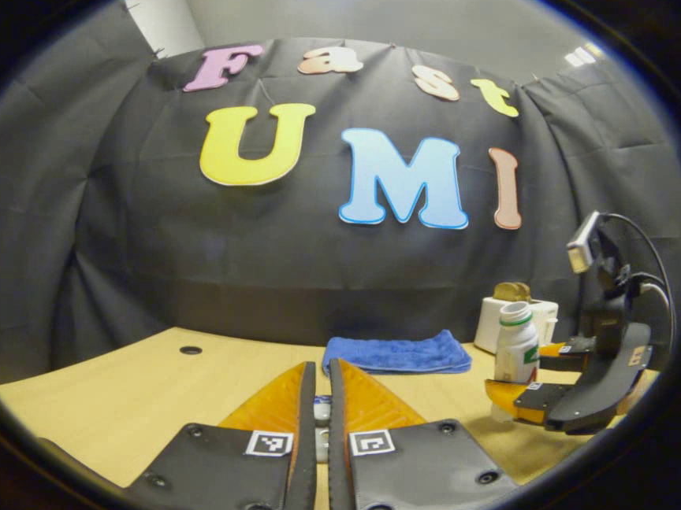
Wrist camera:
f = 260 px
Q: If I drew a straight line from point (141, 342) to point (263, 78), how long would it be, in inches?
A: 42.3 in.
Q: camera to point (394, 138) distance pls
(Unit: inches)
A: 27.2 in.
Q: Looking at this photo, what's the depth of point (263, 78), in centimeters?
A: 68.7 cm.
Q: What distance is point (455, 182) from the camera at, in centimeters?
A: 69.3 cm.
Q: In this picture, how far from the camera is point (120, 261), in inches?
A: 22.6 in.
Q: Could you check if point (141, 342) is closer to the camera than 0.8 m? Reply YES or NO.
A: YES.
